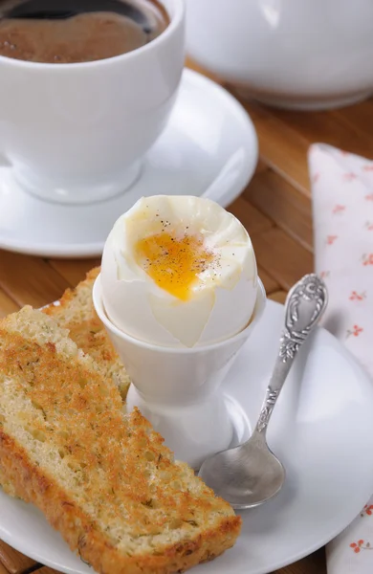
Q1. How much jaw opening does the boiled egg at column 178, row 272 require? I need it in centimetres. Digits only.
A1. 4.3

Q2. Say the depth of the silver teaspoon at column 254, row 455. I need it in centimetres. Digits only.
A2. 39.7

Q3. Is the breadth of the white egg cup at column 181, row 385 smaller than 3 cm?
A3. no

